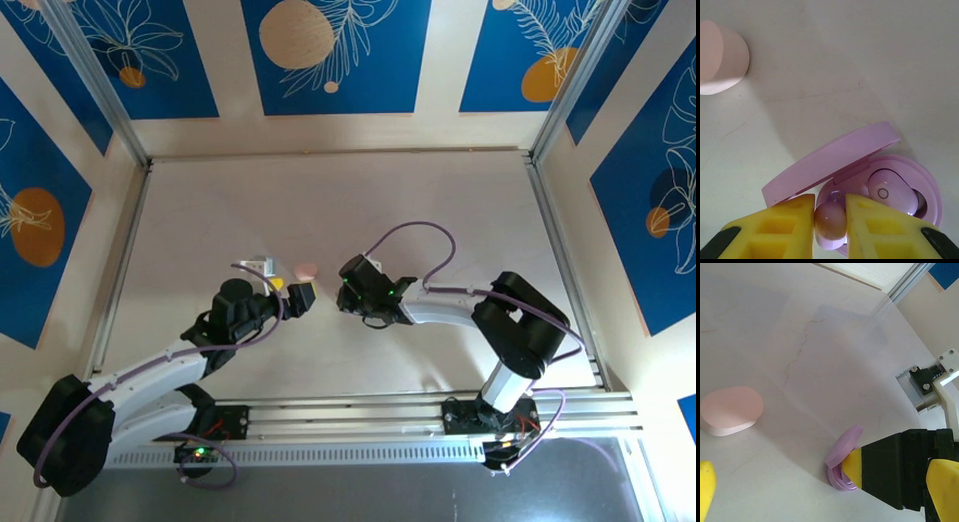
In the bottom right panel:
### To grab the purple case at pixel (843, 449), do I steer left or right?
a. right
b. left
a

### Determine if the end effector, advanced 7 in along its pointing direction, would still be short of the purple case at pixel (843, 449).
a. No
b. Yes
a

